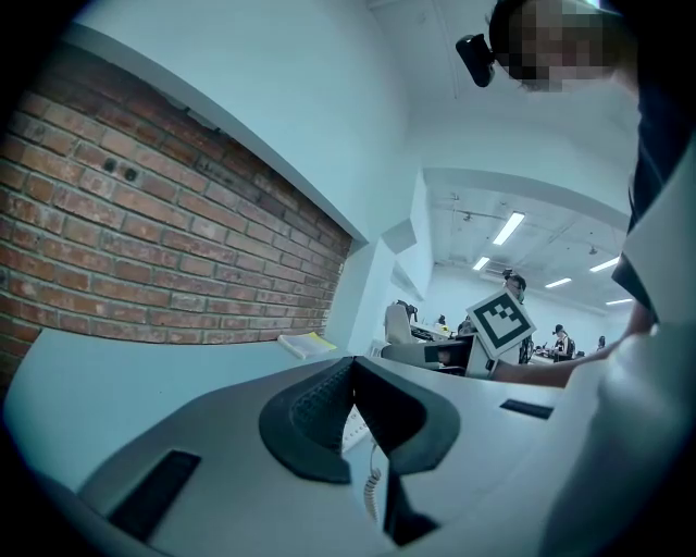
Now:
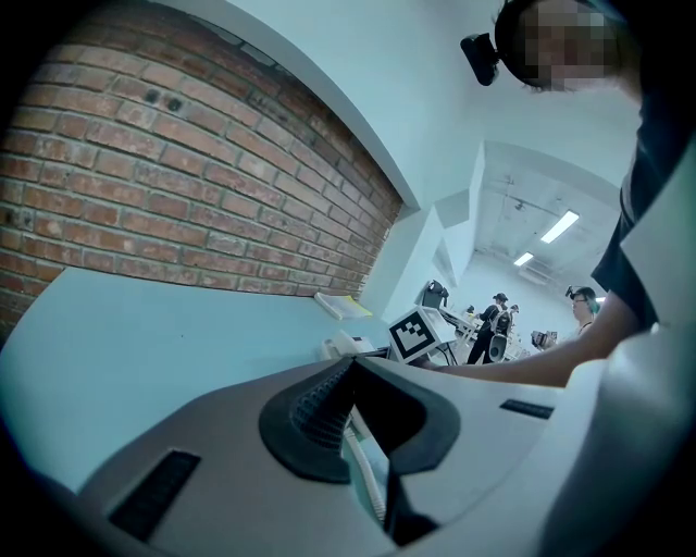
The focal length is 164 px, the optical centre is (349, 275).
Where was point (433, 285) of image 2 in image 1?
[399, 304]
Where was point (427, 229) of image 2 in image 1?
[377, 260]
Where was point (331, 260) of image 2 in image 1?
[289, 303]
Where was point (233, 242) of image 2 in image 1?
[193, 299]
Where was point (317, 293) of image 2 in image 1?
[279, 335]
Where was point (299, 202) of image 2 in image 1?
[251, 256]
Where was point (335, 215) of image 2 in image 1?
[287, 262]
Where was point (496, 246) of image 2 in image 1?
[454, 256]
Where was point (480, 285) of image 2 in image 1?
[445, 295]
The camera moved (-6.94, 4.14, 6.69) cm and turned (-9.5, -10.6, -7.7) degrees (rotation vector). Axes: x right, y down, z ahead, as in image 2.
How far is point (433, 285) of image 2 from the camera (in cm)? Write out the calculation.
In image 1: (399, 304)
Lens distortion: small
Corrected for the turn = (399, 304) rotated by (9.5, 10.6, 7.7) degrees = (430, 287)
Disparity in x = 430 - 433 = -3 px, too small to triangulate
Depth by eye ≈ 218.8 cm
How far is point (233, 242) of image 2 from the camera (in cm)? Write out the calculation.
In image 1: (193, 299)
Lens distortion: too large to triangulate
Depth by eye ≈ 42.7 cm
